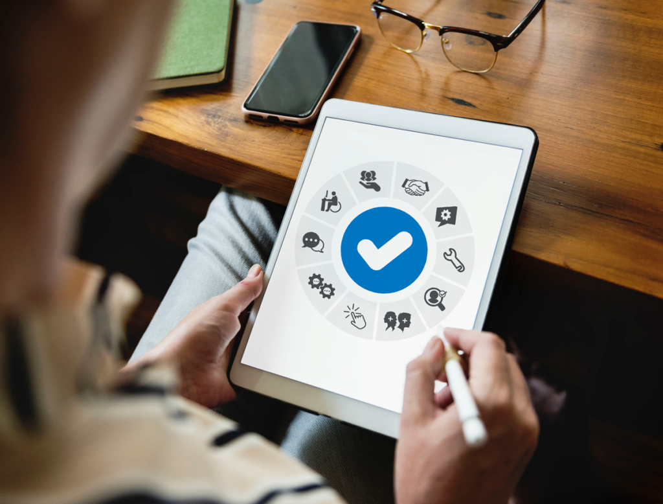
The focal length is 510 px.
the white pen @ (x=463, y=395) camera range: 0.324 meters
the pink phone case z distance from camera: 0.495 meters
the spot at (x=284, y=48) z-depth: 0.537 meters
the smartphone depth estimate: 0.516 meters
